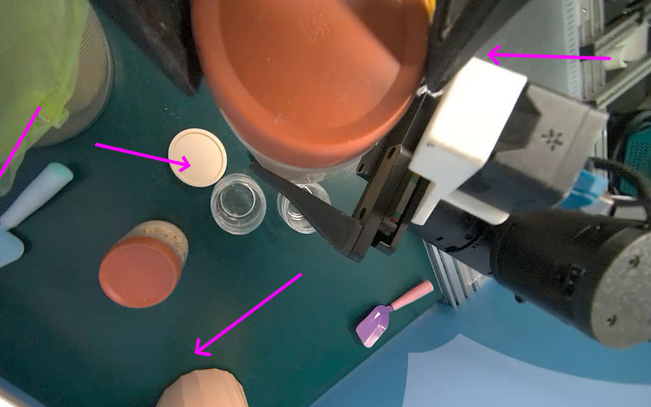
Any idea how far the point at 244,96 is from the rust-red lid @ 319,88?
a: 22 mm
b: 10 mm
a
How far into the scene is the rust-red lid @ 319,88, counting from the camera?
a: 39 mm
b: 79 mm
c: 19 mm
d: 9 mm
b
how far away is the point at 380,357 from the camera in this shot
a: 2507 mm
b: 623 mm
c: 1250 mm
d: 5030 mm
b
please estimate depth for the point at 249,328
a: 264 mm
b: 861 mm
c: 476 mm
c
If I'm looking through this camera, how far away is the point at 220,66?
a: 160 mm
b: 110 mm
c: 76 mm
c
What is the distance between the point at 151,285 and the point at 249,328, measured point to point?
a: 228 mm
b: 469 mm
a
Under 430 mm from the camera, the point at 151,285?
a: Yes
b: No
a
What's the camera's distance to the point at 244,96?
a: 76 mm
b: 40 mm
a
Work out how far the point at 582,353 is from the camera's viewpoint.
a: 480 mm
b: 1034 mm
a
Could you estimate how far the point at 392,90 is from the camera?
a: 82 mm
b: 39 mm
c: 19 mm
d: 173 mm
a
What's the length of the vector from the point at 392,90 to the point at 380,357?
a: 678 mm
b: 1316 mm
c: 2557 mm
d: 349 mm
a
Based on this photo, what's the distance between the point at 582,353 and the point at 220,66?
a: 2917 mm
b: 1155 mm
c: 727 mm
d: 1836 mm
c
